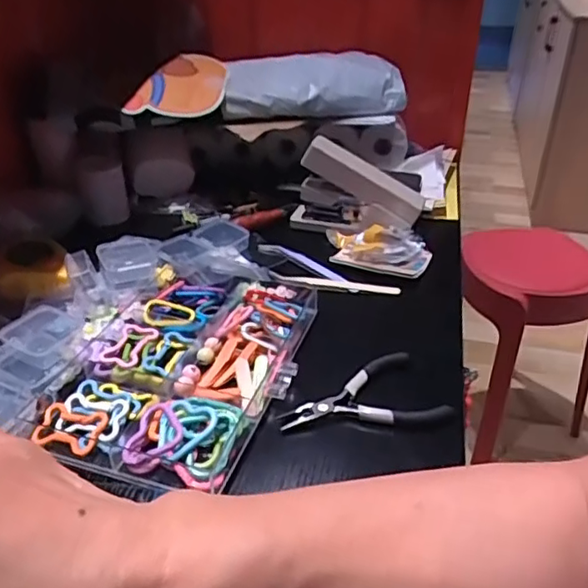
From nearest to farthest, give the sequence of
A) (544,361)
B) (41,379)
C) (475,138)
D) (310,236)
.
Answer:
1. (41,379)
2. (310,236)
3. (544,361)
4. (475,138)

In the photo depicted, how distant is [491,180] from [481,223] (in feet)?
0.91

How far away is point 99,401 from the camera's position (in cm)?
40.2

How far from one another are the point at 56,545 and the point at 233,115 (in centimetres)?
51.0

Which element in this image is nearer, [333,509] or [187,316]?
[333,509]

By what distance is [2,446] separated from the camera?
0.25 meters

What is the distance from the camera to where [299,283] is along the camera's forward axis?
53.0cm

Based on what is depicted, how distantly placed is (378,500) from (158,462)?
14.9cm

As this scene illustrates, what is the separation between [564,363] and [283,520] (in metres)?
1.39

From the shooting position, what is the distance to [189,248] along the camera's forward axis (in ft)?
1.86

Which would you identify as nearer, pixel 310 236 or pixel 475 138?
pixel 310 236

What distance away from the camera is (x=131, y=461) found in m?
0.36

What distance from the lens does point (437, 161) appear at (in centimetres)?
68.3

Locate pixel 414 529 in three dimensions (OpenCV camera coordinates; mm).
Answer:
(54, 106, 264)

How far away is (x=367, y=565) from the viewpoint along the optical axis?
25.1 centimetres

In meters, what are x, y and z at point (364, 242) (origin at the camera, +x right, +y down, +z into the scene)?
(0.067, -0.050, 0.565)

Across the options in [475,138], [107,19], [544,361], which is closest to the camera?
[107,19]

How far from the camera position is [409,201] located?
57.8 centimetres

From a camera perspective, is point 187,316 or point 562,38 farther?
point 562,38

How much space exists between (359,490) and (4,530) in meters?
0.15

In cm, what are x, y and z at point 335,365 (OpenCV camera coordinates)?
(4.5, 7.8, 64.2)

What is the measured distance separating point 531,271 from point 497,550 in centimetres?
88.8

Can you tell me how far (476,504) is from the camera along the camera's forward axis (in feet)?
0.90
